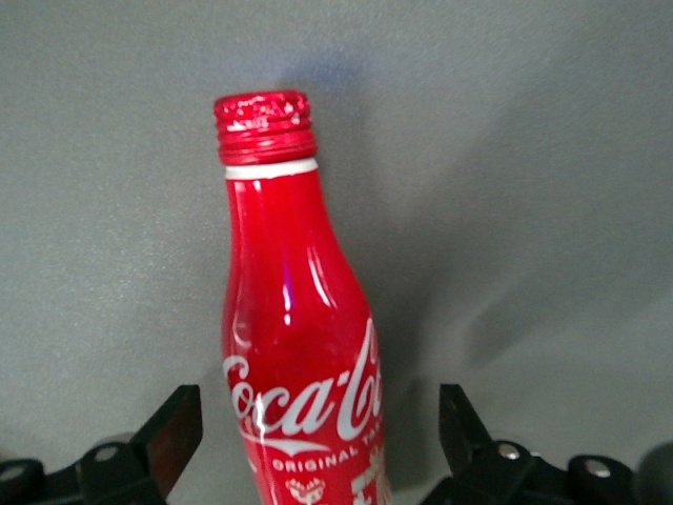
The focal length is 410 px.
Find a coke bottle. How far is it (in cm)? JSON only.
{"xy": [300, 347], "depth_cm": 11.0}
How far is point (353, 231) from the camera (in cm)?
15.1
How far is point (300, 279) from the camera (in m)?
0.11
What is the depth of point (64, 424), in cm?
17.9
